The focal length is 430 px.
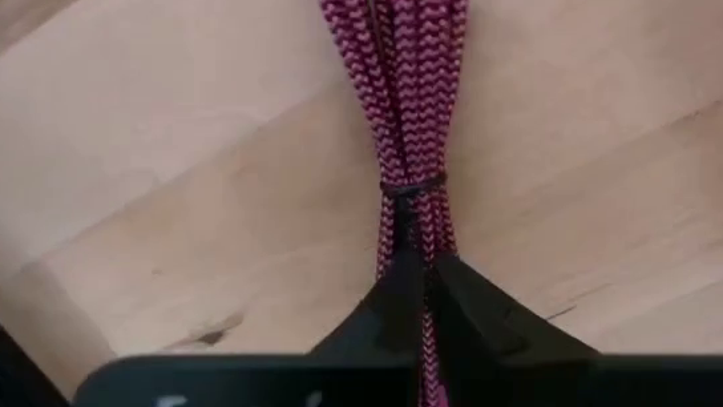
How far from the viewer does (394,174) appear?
4.24 inches

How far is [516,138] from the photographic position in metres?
0.109

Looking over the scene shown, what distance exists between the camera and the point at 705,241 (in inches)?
4.39

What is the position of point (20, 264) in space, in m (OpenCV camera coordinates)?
(-0.104, 0.019, 0.138)

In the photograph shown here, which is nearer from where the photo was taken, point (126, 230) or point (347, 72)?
point (347, 72)

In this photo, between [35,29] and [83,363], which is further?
[83,363]

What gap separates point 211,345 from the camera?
0.464 ft

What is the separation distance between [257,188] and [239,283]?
0.031 metres

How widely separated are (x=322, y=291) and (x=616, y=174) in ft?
0.290

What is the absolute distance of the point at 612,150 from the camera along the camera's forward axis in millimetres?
107

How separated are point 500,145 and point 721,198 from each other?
0.061 metres

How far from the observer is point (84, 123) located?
0.122 m

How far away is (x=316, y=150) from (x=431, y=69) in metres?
0.037

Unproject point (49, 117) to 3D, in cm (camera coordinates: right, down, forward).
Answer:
(-8.6, -2.4, 12.3)

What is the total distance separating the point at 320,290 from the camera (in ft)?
0.428

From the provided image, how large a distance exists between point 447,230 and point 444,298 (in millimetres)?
29

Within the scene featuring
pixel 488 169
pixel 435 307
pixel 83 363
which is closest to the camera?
pixel 435 307

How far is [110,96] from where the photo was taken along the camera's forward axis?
0.389 ft

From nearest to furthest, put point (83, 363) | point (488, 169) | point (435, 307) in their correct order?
point (435, 307) < point (488, 169) < point (83, 363)

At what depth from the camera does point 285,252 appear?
0.128m

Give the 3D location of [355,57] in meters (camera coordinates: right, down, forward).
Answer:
(-0.001, -0.034, 0.100)

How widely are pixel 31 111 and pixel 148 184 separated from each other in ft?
0.119
